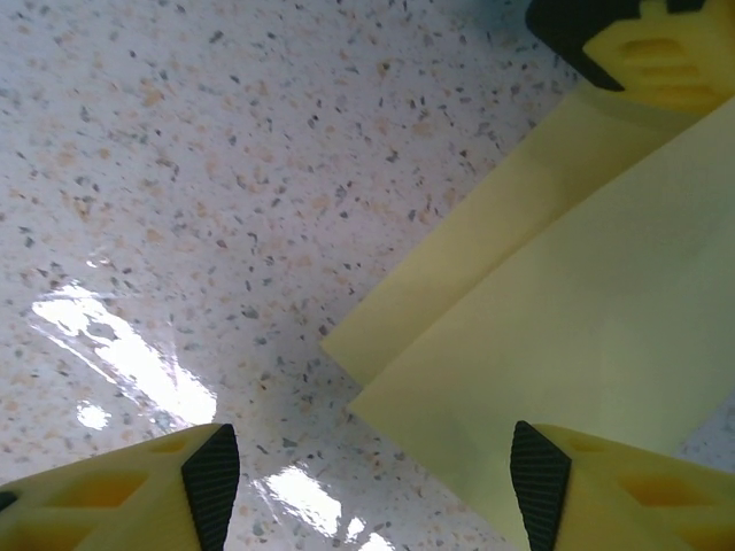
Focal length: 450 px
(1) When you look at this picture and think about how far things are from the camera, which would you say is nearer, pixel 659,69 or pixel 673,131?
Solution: Of pixel 659,69 and pixel 673,131, the shallower in depth is pixel 659,69.
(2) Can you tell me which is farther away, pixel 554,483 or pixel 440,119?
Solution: Between pixel 440,119 and pixel 554,483, the one that lies farther from the camera is pixel 440,119.
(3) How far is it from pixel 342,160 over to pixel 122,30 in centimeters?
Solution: A string stretched from pixel 342,160 to pixel 122,30 would measure 7.0 cm.
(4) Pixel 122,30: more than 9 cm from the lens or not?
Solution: Yes
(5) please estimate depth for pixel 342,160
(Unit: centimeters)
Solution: The camera's distance to pixel 342,160 comes out to 12.6 cm.
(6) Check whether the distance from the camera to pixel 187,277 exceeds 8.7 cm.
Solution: Yes
